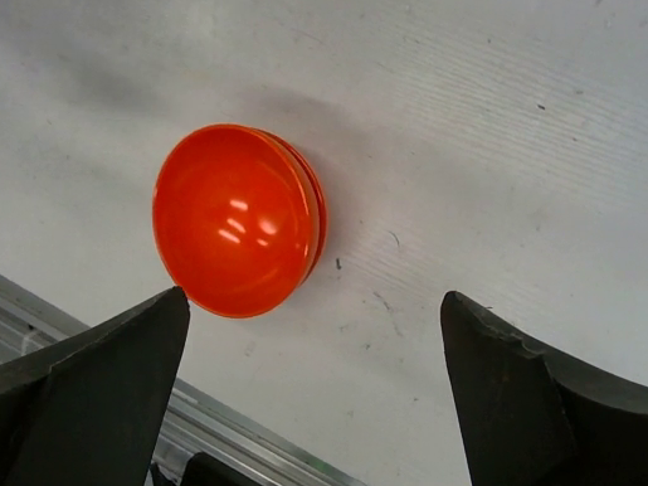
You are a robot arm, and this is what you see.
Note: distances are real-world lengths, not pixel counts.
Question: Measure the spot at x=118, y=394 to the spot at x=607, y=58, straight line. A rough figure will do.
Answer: 31 centimeters.

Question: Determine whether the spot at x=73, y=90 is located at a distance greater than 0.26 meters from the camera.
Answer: Yep.

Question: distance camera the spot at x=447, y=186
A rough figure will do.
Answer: 32 centimeters.

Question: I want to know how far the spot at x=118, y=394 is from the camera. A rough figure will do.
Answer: 10 centimeters.

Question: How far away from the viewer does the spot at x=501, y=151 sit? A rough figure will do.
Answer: 31 centimeters.

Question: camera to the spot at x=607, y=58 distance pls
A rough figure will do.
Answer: 28 centimeters.

